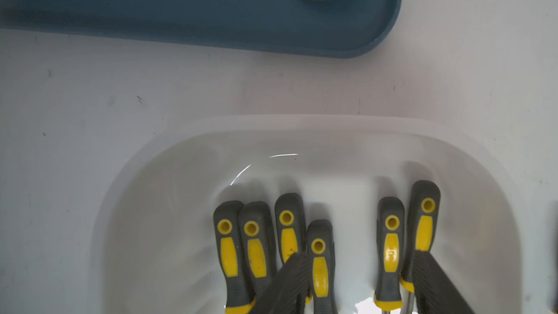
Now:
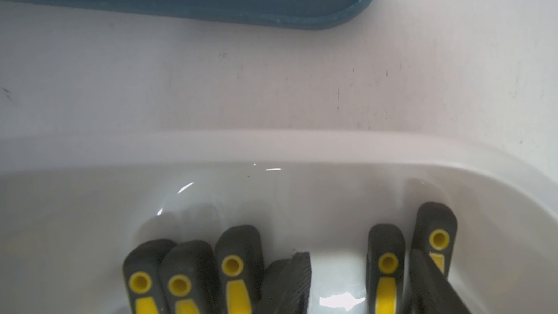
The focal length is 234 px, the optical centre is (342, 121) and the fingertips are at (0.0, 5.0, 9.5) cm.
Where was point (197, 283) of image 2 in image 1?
[262, 227]
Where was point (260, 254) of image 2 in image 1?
[303, 214]
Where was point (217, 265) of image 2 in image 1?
[274, 218]
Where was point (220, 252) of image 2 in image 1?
[277, 209]
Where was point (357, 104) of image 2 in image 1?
[372, 108]
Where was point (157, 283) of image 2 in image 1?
[236, 228]
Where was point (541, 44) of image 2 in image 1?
[505, 68]
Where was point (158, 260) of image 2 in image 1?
[237, 211]
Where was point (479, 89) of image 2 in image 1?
[461, 99]
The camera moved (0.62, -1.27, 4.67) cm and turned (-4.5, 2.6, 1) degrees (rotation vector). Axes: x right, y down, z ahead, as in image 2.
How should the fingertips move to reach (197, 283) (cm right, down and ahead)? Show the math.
In image 1: (262, 227)
Lens distortion: small
With the camera's turn undone = (262, 227) rotated by (4.5, -2.6, -1) degrees = (254, 209)
Parallax in y = 209 − 283 = -74 px
Pixels from centre = 209 − 121 = 88 px
Depth = (focal length × move down − pixels from centre × move ahead) / parallax = (234 × (-1.27) − 88 × 4.67) / (-74) = (-297.18 − 410.96) / (-74) = -708.14 / (-74) = 9.6 cm
Right of the camera ≈ -6.1 cm
Down from the camera ≈ 6.2 cm
From the fingertips = (right, down, depth) − fingertips = (-6.1, 6.2, 9.6) − (0.0, 5.0, 9.5) = (-6.1, 1.2, 0.1) cm
Between the fingers? no
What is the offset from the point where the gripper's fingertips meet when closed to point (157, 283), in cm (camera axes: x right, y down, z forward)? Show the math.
In image 1: (236, 228)
Lens distortion: small
With the camera's turn undone = (236, 228) rotated by (4.5, -2.6, -1) degrees = (228, 210)
Parallax in y = 210 − 283 = -73 px
Pixels from centre = 210 − 121 = 89 px
Depth = (focal length × move down − pixels from centre × move ahead) / parallax = (234 × (-1.27) − 89 × 4.67) / (-73) = (-297.18 − 415.63) / (-73) = -712.81 / (-73) = 9.8 cm
Right of the camera ≈ -7.8 cm
Down from the camera ≈ 6.4 cm
From the fingertips = (right, down, depth) − fingertips = (-7.8, 6.4, 9.8) − (0.0, 5.0, 9.5) = (-7.8, 1.4, 0.3) cm
Between the fingers? no
